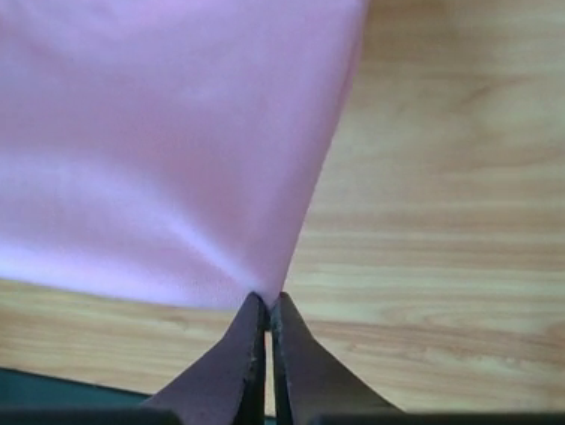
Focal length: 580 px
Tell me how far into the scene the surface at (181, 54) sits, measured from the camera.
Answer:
28.3 centimetres
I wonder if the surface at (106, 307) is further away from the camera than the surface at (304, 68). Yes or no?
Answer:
yes
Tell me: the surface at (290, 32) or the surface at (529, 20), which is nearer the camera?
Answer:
the surface at (529, 20)
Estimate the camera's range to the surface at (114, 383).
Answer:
37.8 centimetres
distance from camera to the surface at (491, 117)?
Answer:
23.7 centimetres
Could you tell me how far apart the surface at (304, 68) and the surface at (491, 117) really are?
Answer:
8.3 centimetres
